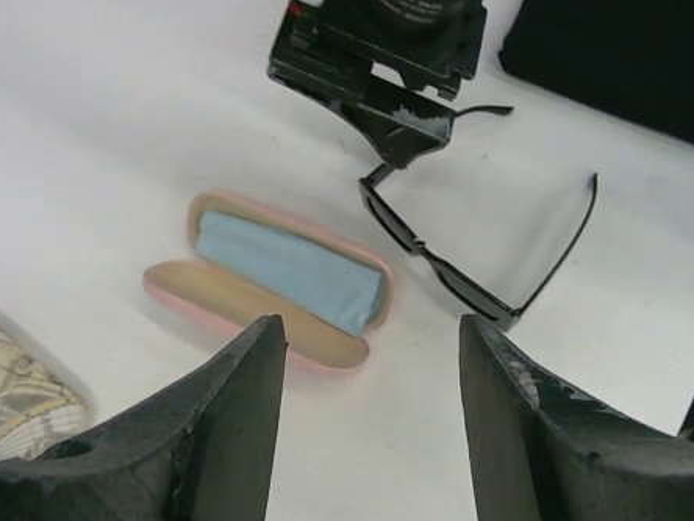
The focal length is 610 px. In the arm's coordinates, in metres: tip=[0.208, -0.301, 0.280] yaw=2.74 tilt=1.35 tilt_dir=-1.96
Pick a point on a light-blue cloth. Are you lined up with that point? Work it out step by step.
Light-blue cloth: at (322, 280)
Going straight down, the gripper lands at: (401, 467)
Error right in the picture ≈ -0.049 m
Error up in the picture ≈ 0.118 m
Picture right, in the arm's axes = (cos(yaw), sin(yaw)) = (cos(2.74), sin(2.74)) = (-0.920, 0.391)
Picture up, in the arm's axes = (-sin(yaw), cos(yaw)) = (-0.391, -0.920)
Move = error right · picture right + error up · picture up = -0.049 · (-0.920, 0.391) + 0.118 · (-0.391, -0.920) = (-0.001, -0.128) m
Target = tip + move = (0.208, -0.301) + (-0.001, -0.128) = (0.207, -0.429) m
Distance to move = √((-0.001)² + (-0.128)²) = 0.128 m
Lined up (within 0.02 m)? 0.128 ≥ 0.02, so no
